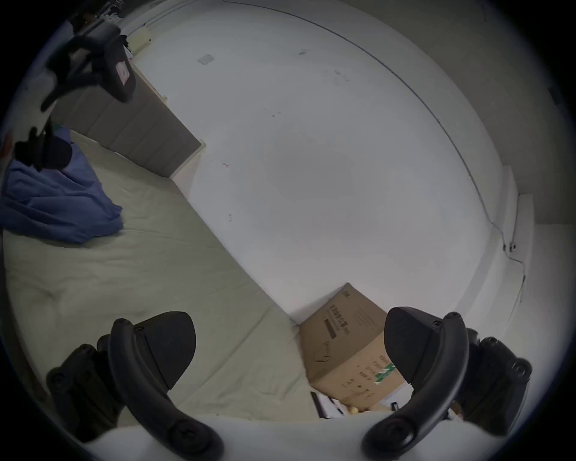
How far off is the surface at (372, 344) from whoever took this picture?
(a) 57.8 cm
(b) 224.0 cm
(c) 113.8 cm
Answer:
a
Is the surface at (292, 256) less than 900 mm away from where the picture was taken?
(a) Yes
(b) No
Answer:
b
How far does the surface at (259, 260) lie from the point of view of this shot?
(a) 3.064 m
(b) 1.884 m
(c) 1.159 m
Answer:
c
